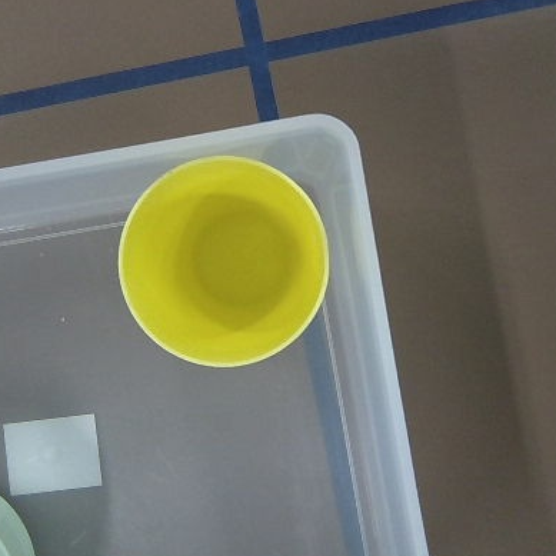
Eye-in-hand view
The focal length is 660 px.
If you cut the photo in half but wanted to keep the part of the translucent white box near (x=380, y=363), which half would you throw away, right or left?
left
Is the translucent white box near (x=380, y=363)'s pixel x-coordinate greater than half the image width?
yes
